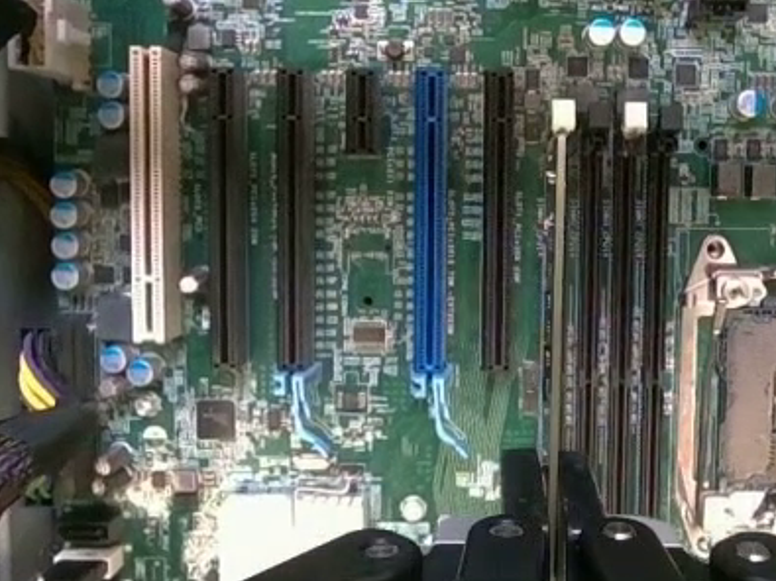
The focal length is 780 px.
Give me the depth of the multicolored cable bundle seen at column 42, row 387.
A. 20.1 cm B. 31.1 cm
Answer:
A
